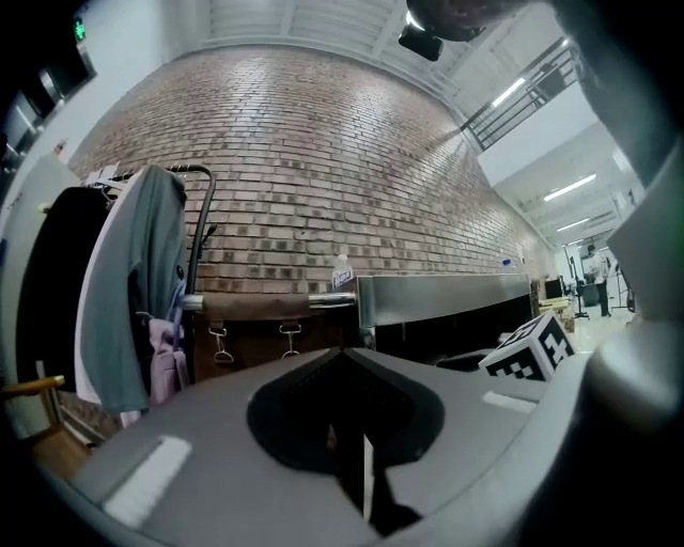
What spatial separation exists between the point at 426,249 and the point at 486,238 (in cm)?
115.6

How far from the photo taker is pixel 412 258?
90.5cm

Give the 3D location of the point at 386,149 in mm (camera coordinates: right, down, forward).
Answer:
(353, -981, 1096)

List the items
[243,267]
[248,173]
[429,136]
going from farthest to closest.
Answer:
[429,136] → [248,173] → [243,267]

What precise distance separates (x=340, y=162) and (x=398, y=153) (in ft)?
2.058

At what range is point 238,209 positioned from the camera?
639mm

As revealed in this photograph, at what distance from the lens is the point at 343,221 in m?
0.800

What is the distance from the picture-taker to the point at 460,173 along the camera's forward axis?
154.8 cm

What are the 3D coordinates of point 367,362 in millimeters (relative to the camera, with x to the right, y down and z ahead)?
(14, 54, 86)

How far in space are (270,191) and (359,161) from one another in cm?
62.2

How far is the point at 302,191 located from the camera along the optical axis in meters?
0.762

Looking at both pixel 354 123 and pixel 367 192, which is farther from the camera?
pixel 354 123

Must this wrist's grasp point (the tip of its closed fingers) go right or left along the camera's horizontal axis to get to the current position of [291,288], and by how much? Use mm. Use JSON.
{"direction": "left", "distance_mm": 220}

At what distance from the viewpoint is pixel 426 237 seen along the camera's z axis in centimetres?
99.9

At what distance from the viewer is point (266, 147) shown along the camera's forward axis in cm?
74.9

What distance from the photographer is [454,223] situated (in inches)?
46.79

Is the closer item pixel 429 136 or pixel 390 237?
pixel 390 237

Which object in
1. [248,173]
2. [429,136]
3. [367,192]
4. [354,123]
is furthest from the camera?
[429,136]

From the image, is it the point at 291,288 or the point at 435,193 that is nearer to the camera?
the point at 291,288

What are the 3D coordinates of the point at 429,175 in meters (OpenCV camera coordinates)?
(0.774, -0.850, 1.221)

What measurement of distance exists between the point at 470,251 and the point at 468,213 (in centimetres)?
47.9

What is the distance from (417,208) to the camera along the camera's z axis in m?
1.033

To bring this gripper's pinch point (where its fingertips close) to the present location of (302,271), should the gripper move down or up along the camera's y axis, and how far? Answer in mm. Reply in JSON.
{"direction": "up", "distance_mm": 47}

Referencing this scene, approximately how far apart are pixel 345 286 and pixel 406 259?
725 mm

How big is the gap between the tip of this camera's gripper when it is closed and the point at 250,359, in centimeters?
18.7

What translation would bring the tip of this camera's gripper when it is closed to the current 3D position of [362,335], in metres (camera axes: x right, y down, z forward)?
(0.022, 0.042, 0.114)

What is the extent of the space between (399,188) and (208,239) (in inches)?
45.28
